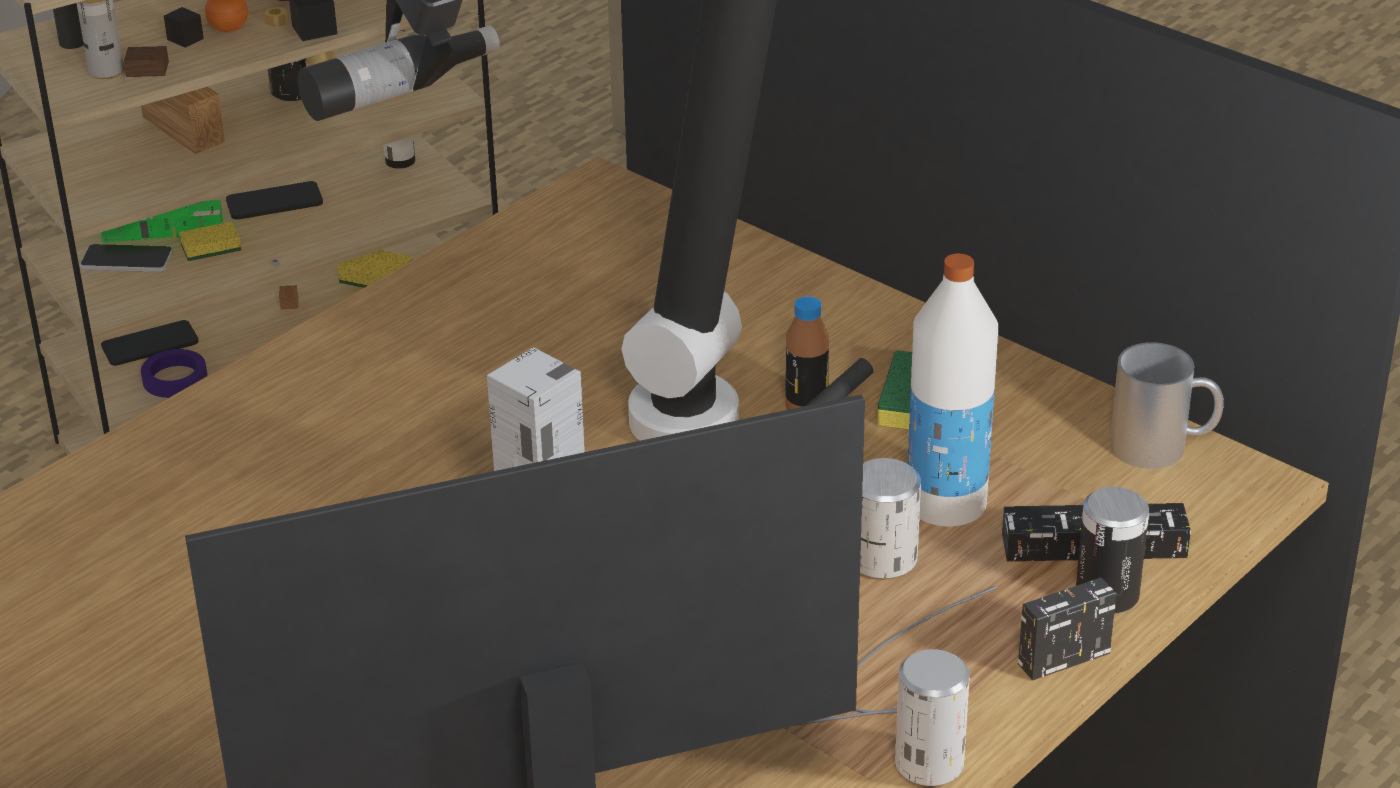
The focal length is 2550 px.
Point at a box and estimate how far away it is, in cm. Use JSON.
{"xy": [1066, 628], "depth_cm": 252.7}
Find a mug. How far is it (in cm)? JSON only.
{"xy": [1156, 405], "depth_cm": 277.9}
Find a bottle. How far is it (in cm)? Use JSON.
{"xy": [806, 354], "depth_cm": 286.6}
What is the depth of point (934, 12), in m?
2.98
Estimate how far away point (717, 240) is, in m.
2.71
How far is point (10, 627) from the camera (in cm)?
263.6
